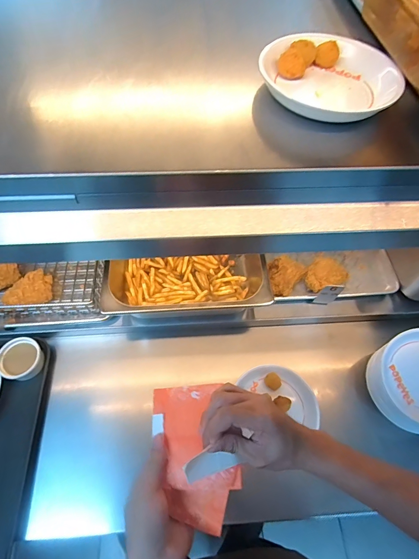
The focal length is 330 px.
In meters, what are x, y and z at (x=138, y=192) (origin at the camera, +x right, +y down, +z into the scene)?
(-0.080, -0.098, 0.370)

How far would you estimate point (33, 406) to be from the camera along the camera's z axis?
2.082 feet

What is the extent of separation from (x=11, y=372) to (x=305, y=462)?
56.7cm

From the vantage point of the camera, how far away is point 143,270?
739 mm

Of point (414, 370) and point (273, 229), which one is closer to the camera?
point (273, 229)

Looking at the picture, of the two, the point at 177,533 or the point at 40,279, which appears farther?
the point at 40,279

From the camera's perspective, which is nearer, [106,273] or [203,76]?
[203,76]

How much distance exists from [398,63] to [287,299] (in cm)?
43.6

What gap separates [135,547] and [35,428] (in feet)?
1.249

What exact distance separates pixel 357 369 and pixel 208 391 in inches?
17.00

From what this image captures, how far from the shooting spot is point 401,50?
0.396 metres

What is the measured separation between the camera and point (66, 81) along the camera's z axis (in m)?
0.424

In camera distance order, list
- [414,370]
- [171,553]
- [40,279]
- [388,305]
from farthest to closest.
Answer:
[388,305], [40,279], [414,370], [171,553]

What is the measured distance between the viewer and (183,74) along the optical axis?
42.8cm

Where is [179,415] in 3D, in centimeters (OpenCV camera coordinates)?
(-3.8, 16.8, 40.4)

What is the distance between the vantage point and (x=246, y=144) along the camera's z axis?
36.0cm

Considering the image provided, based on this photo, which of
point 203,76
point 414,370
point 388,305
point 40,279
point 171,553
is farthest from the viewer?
point 388,305

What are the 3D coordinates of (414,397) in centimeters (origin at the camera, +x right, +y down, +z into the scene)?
(38.0, 21.8, 60.4)

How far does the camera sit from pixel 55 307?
0.660m

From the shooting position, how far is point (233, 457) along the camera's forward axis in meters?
0.364

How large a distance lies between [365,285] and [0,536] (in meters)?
0.841

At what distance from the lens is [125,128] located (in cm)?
38.1

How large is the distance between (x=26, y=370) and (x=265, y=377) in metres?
0.476
